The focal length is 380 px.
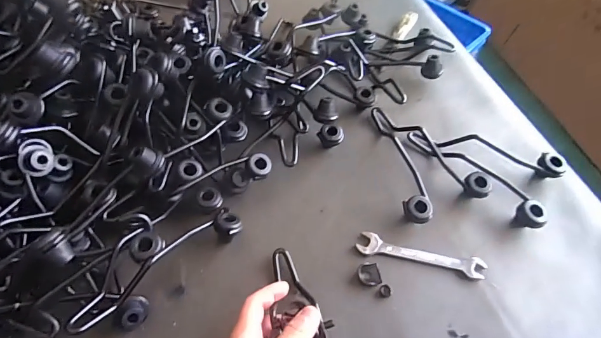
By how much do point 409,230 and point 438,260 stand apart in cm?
4.8

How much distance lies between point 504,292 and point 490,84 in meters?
0.354

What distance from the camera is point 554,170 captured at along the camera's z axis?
488 millimetres

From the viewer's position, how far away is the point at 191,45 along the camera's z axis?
1.835 feet

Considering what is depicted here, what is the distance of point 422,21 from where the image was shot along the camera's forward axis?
726 mm

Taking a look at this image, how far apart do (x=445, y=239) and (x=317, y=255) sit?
157mm

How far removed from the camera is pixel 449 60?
623mm

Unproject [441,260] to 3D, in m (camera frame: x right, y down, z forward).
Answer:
(0.166, 0.107, 0.446)

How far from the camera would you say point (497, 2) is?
1888 millimetres

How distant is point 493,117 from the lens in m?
0.580

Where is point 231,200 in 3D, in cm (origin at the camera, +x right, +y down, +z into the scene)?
(-9.0, 4.1, 49.5)

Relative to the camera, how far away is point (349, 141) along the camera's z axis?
56.3 cm

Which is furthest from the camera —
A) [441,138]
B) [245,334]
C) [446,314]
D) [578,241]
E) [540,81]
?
[540,81]

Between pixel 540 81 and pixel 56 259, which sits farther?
pixel 540 81

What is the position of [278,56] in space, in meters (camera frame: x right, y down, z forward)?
(-0.032, -0.163, 0.550)

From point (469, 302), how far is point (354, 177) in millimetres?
201

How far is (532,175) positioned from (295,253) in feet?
1.099

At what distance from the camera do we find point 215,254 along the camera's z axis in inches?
17.70

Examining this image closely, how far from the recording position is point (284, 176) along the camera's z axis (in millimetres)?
524

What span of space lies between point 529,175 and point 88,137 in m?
0.562

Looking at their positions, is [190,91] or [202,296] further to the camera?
[190,91]

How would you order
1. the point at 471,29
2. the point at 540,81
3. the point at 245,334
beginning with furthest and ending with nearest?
1. the point at 540,81
2. the point at 471,29
3. the point at 245,334

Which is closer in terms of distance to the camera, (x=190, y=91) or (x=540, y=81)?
(x=190, y=91)
